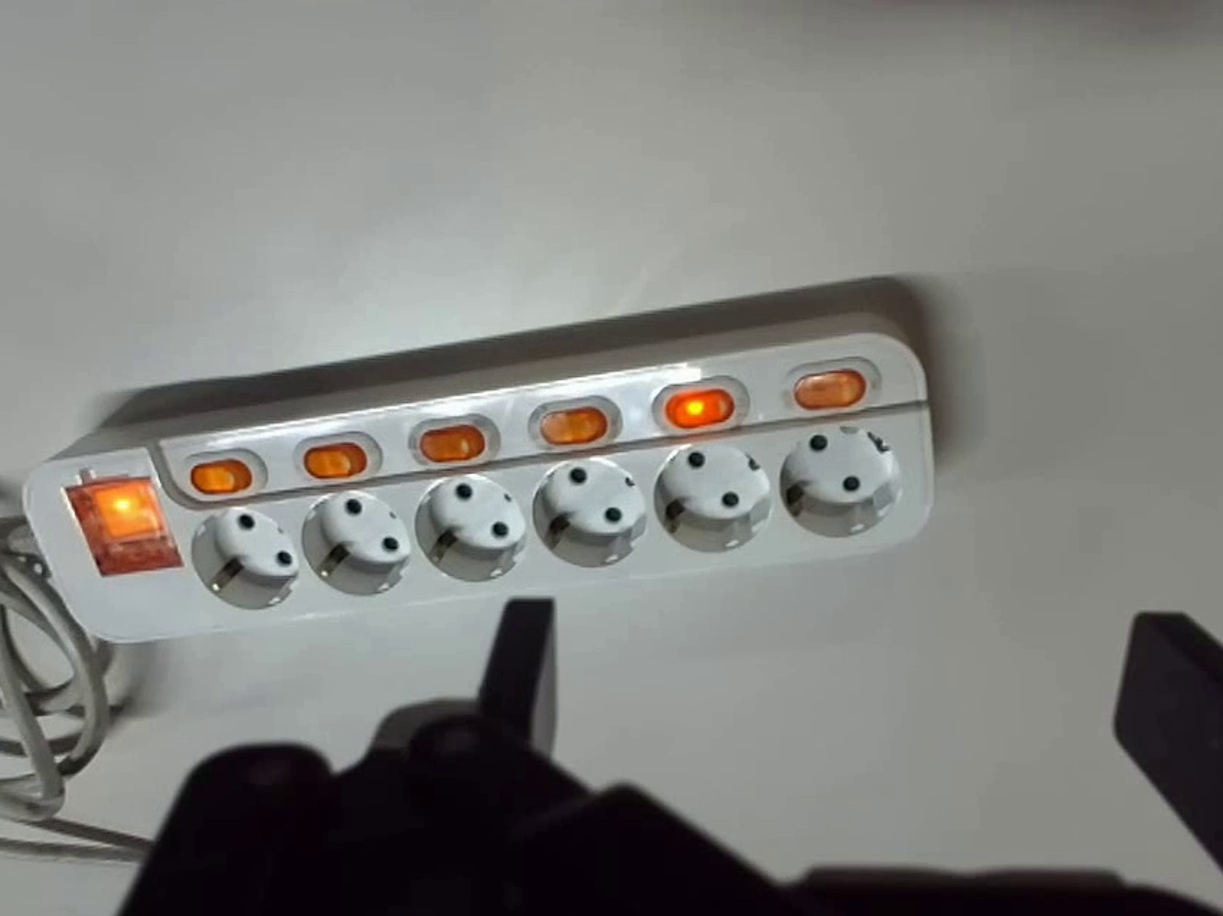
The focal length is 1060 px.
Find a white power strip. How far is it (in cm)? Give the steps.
Location: (525, 463)
Endpoints: (38, 538), (930, 425)
Size in the image = √((930 − 38)² + (538 − 425)²) = 899 px
Real size ≈ 31.0 cm
Depth = focal length × real size ÷ size in the image = 1060 × 31.0 ÷ 899 = 36.6 cm
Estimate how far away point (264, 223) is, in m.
0.36
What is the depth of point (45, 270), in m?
0.37
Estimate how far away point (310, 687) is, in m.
0.44
